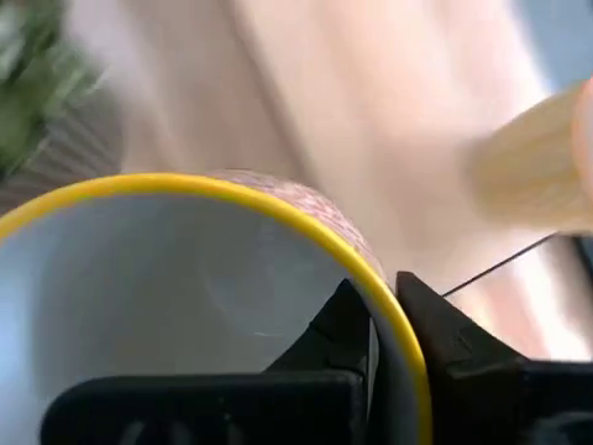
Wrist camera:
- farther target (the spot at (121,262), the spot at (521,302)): the spot at (521,302)
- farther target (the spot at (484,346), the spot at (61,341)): the spot at (61,341)
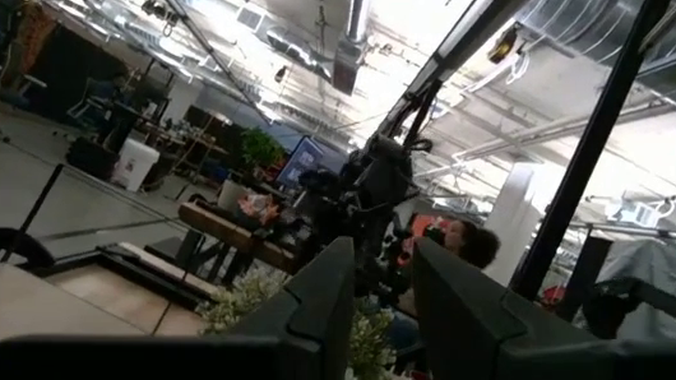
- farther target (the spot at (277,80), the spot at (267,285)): the spot at (277,80)
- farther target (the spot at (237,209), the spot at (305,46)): the spot at (305,46)
